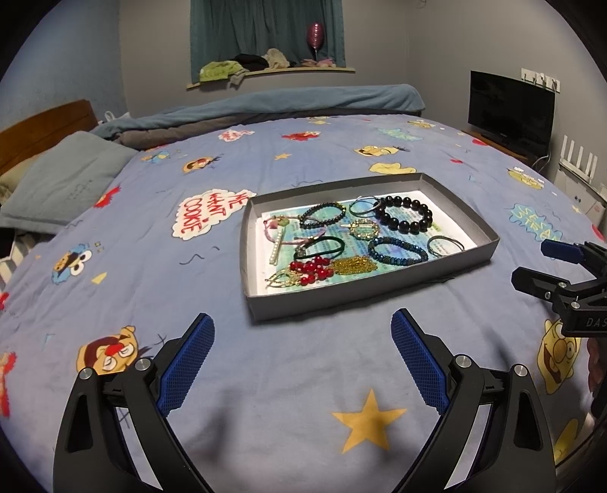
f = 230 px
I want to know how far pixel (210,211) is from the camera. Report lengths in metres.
0.37 metres
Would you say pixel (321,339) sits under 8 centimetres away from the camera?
no
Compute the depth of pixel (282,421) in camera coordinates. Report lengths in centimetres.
13 centimetres
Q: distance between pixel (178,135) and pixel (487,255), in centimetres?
118 centimetres
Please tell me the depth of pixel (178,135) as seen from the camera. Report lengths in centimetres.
88 centimetres
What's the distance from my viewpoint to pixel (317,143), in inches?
25 inches
